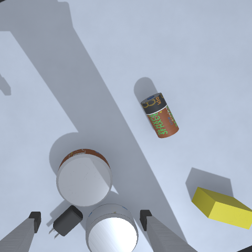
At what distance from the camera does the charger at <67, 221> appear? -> About 28.6 centimetres
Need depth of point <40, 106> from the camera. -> About 26.7 centimetres
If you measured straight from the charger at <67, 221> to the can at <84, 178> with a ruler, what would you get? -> About 8.7 centimetres
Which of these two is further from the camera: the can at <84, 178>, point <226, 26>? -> Point <226, 26>
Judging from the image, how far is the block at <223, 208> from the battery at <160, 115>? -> About 17.3 centimetres
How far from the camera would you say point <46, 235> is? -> About 30.3 centimetres
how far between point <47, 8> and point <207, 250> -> About 49.4 centimetres
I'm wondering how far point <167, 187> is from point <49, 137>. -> About 21.8 centimetres
